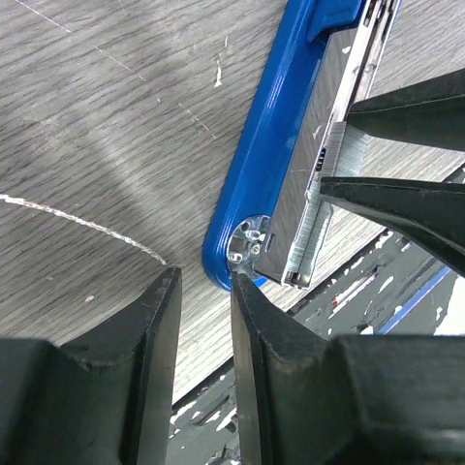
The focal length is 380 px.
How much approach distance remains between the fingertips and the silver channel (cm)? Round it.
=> 5
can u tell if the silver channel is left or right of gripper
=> right
